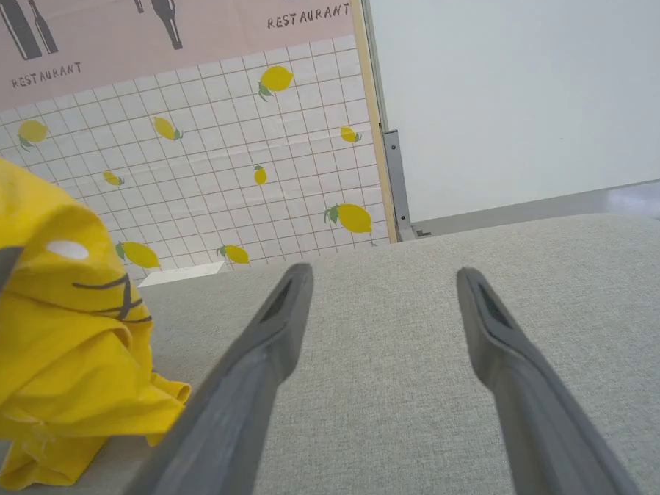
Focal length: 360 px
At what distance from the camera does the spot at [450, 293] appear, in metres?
0.312 m.
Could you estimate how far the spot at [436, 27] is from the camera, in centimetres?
85.9 cm.
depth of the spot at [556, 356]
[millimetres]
231 mm.
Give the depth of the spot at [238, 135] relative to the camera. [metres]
0.857 m.
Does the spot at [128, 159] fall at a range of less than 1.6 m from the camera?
Yes.
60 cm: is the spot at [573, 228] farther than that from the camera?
No.
